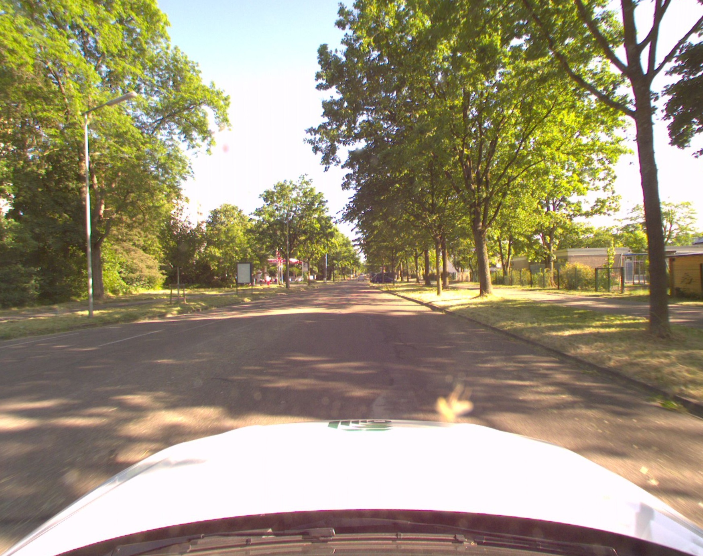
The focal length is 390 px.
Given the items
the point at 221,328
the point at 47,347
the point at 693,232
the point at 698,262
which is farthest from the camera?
the point at 693,232

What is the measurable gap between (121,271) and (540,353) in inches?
1510

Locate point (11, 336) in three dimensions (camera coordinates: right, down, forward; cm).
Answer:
(-1071, 182, 1235)

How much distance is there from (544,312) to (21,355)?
47.1 ft

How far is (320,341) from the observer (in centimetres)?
907

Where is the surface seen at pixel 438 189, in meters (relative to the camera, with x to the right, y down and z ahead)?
(4.97, -4.96, 22.03)

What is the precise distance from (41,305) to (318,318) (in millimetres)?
18980

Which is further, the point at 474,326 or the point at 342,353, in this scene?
the point at 474,326

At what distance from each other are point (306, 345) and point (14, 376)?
5104 mm

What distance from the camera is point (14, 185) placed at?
20752mm

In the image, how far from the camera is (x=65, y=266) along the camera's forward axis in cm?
2432

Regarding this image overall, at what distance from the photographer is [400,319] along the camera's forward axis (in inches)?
533

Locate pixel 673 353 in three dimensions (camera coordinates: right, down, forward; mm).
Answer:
(5170, 1197, 6227)

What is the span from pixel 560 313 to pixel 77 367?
512 inches

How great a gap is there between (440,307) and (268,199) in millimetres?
35384

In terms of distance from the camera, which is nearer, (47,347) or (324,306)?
(47,347)

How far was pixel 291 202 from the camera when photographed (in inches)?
1961

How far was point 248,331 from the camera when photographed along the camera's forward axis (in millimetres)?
10724

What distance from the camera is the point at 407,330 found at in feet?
35.0

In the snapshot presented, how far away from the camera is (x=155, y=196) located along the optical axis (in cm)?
2831

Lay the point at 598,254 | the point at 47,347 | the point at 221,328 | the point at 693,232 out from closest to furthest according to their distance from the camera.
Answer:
1. the point at 47,347
2. the point at 221,328
3. the point at 598,254
4. the point at 693,232

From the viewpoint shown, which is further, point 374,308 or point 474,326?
point 374,308

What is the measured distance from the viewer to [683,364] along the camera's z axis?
18.2ft
